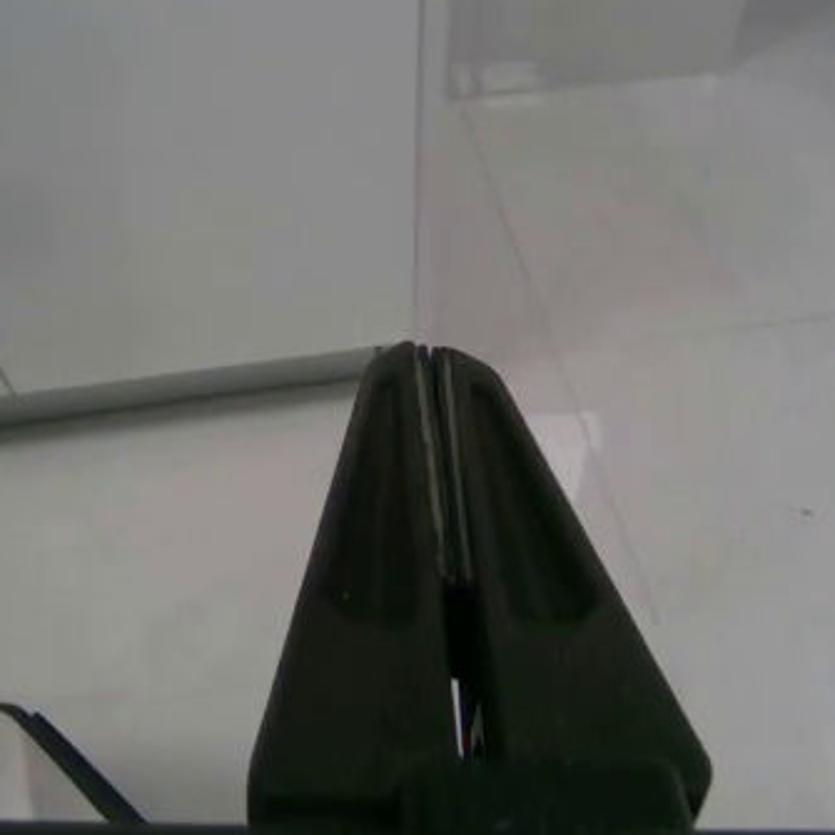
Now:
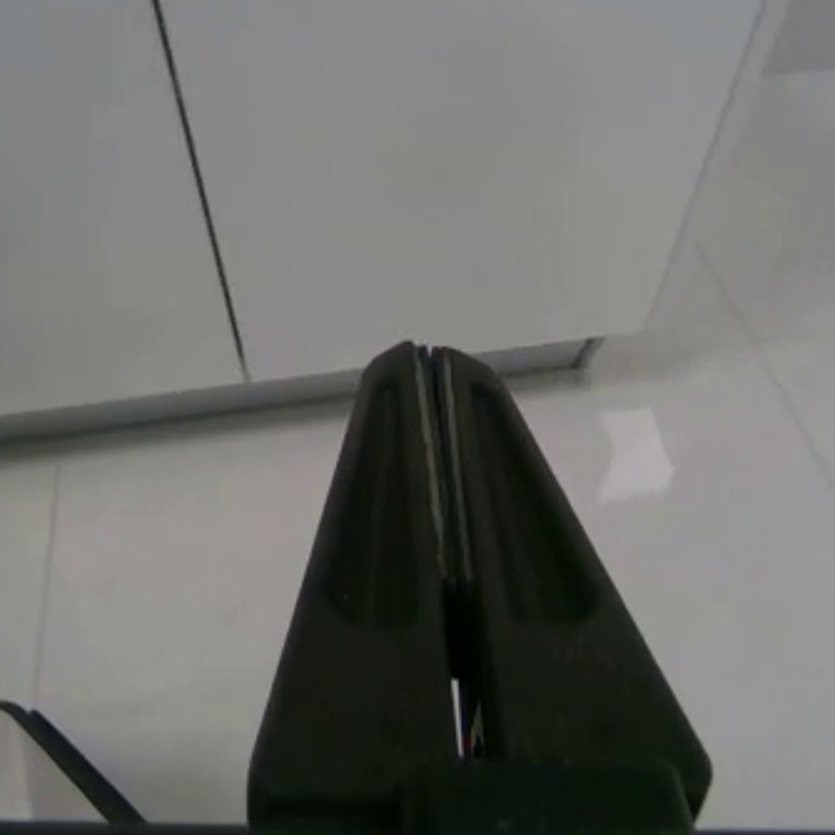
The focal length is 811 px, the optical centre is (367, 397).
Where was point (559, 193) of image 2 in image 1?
[292, 199]
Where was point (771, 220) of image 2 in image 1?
[592, 227]
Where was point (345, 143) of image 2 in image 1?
[43, 150]
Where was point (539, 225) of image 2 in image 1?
[283, 232]
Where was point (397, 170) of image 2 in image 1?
[110, 177]
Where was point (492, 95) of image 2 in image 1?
[184, 102]
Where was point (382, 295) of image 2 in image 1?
[139, 302]
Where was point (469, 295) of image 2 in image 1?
[232, 302]
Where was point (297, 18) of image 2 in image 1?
out of view
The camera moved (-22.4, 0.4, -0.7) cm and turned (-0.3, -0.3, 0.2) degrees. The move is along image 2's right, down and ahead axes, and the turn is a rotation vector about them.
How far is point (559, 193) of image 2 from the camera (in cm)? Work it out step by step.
Match in image 1: (292, 199)
Lens distortion: small
With the camera's turn undone = (292, 199) rotated by (0.3, 0.3, -0.2) degrees = (295, 195)
Disparity in x = 295 - 559 = -264 px
Pixels from centre = 295 - 367 = -72 px
Depth = (focal length * move right - pixels from centre * move ahead) / disparity = (811 * (-22.4) - (-72) * (-0.7)) / (-264) = (-18166.4 - 50.4) / (-264) = -18216.8 / (-264) = 69.0 cm
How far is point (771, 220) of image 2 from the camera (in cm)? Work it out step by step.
Match in image 1: (592, 227)
Lens distortion: small
With the camera's turn undone = (592, 227) rotated by (0.3, 0.3, -0.2) degrees = (596, 222)
Disparity in x = 596 - 771 = -175 px
Pixels from centre = 596 - 367 = 229 px
Depth = (focal length * move right - pixels from centre * move ahead) / disparity = (811 * (-22.4) - 229 * (-0.7)) / (-175) = (-18166.4 - (-160.3)) / (-175) = -18006.1 / (-175) = 102.9 cm
